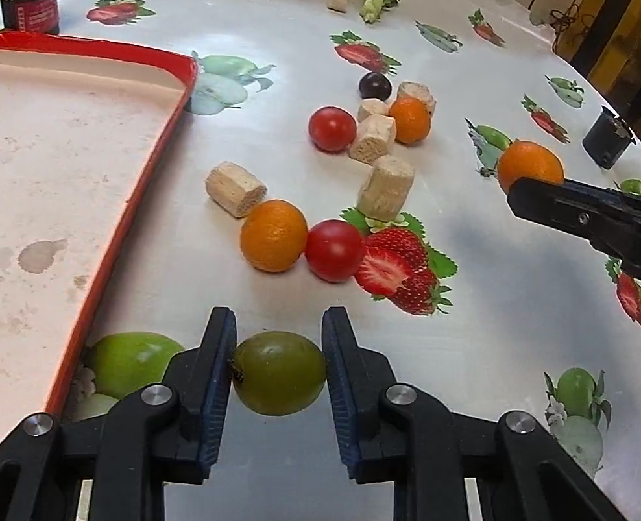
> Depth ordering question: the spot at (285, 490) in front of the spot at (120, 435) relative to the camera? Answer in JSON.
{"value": false}
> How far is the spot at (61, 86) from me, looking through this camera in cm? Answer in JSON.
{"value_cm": 23.4}
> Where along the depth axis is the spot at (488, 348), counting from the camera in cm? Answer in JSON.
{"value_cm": 22.2}
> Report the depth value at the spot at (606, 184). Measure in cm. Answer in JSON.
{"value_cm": 41.5}
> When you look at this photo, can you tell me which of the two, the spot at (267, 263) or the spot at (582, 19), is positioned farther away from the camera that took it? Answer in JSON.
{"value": "spot at (582, 19)"}
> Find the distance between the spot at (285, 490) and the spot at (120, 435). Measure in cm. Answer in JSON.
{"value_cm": 10.9}
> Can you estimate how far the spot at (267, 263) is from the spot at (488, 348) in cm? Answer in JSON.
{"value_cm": 14.1}
